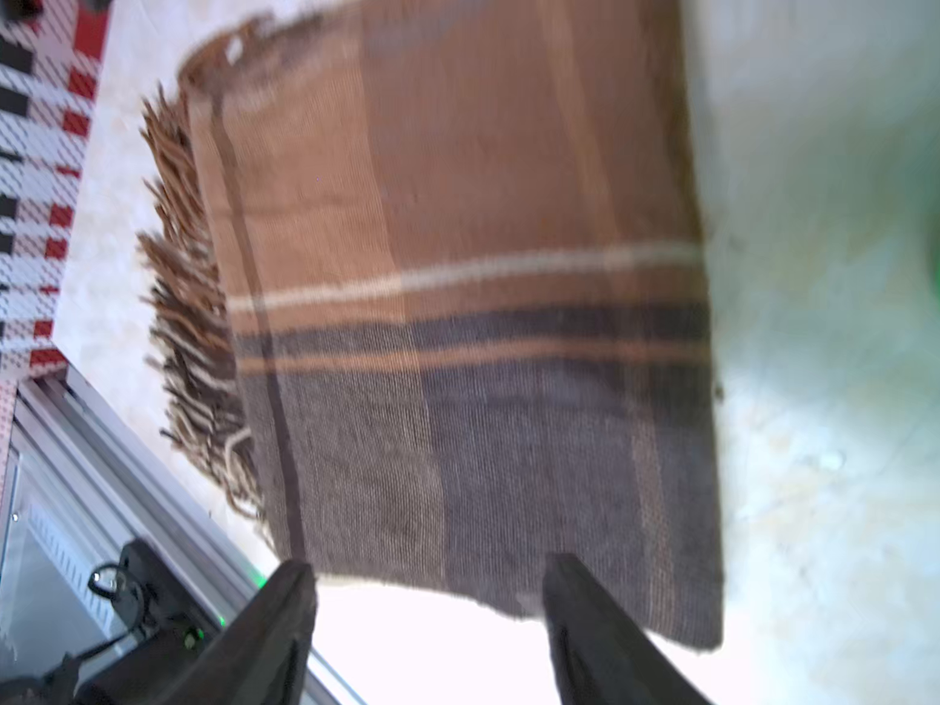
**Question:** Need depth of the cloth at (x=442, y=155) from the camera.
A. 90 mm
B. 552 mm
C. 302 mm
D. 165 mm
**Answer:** D

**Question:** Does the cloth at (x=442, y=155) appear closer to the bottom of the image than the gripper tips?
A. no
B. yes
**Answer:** A

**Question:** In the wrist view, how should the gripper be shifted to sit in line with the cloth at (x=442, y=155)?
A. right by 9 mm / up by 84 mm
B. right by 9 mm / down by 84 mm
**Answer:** A

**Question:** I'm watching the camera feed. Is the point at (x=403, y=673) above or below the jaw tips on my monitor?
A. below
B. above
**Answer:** A

